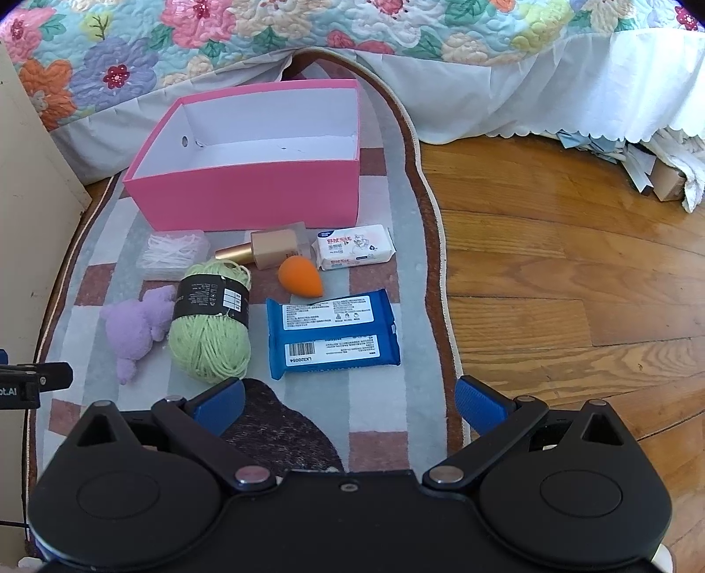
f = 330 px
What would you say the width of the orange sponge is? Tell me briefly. It measures about 4.0 centimeters.
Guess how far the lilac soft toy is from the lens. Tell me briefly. I'd say 30.3 centimeters.
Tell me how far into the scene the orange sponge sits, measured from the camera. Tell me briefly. I'd say 33.9 centimeters.
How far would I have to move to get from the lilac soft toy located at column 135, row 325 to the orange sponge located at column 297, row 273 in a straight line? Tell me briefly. approx 19.1 centimeters
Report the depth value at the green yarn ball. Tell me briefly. The green yarn ball sits about 26.4 centimeters away.
